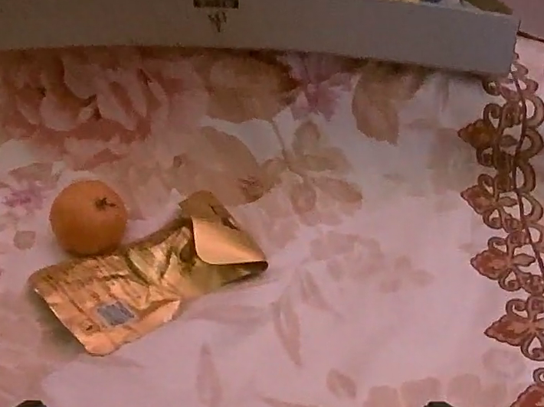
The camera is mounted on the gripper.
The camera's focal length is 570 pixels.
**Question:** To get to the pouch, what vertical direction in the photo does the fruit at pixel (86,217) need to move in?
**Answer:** down

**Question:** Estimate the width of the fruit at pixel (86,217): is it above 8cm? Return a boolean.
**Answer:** false

